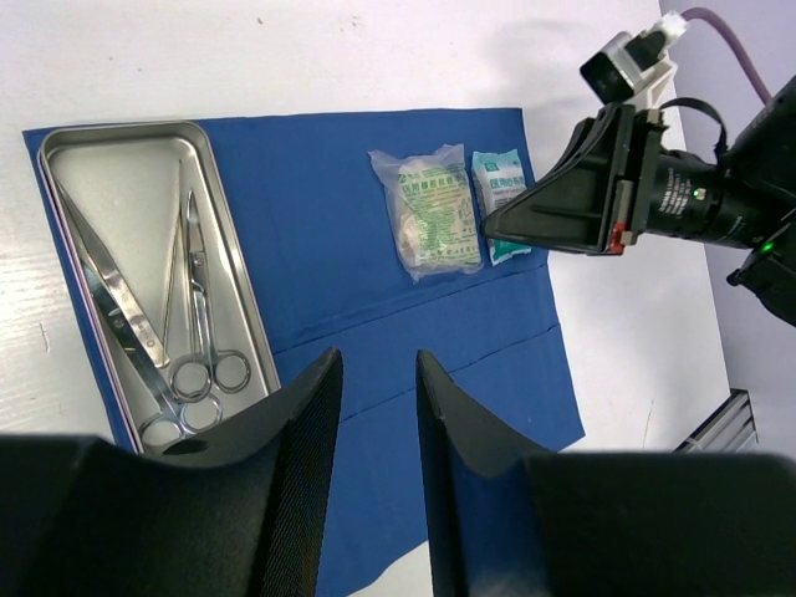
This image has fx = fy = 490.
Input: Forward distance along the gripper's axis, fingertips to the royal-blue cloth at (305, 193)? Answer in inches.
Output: Approx. 8.3 in.
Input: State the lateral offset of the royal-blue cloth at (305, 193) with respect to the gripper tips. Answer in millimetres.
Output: 65 mm to the left, more or less.
